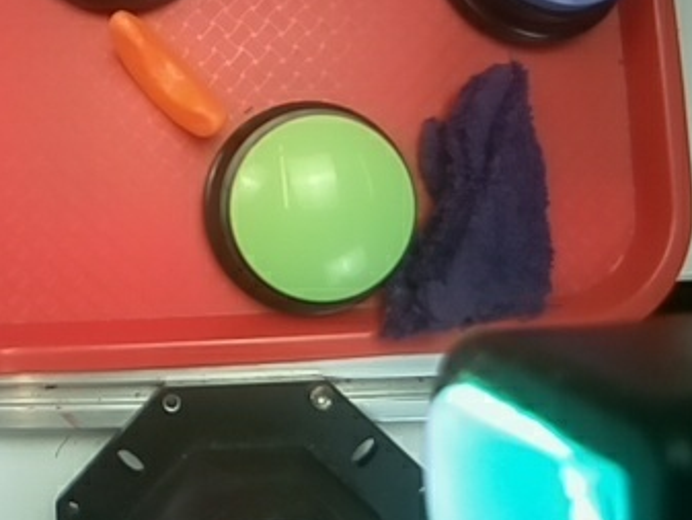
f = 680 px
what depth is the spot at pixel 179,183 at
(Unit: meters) 0.266 meters, roughly.
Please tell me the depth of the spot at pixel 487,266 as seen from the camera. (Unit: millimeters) Looks like 282 millimeters.
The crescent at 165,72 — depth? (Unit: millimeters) Depth: 250 millimeters.
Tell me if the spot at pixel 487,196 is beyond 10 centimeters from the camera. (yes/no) yes
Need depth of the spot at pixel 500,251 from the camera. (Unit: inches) I'd say 11.2 inches.
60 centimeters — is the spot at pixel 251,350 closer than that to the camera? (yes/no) yes
